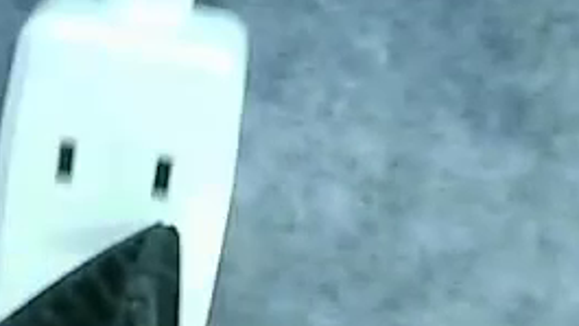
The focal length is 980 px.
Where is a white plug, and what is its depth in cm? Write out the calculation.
Position in the image: (130, 73)
Endpoints: (0, 132), (234, 178)
Span in pixels = √((234 − 0)² + (178 − 132)²) = 238 px
True span ≈ 3.0 cm
Depth = focal length × true span / span in pixels = 980 × 3.0 / 238 = 12.4 cm
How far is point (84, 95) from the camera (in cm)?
12.1
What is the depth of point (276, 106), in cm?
14.0
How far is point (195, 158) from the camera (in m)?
0.12
